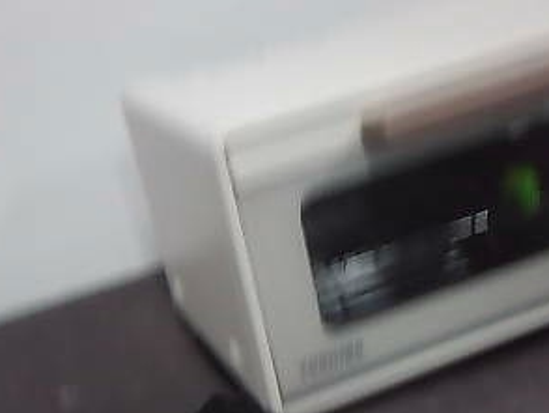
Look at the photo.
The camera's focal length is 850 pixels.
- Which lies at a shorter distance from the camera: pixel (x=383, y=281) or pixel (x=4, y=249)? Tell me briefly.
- Pixel (x=383, y=281), I think.
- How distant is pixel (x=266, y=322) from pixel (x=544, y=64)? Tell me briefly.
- 20.5 cm
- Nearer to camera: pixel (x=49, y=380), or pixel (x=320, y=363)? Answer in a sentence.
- Pixel (x=320, y=363) is closest.
